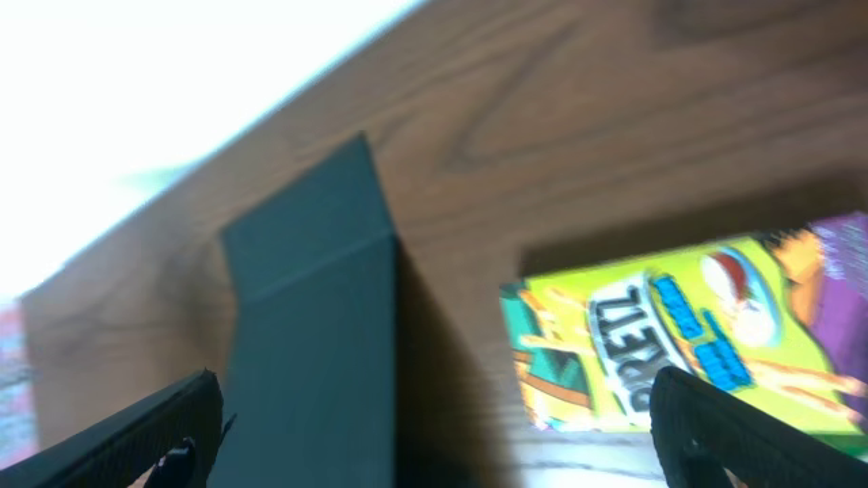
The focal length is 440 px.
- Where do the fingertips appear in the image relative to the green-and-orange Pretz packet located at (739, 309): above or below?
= below
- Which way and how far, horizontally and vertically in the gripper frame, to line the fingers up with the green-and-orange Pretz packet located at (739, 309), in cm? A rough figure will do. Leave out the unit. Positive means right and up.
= 12, -3
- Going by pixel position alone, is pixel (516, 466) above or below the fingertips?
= below
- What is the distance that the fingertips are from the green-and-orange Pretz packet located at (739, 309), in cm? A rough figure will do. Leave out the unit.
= 15
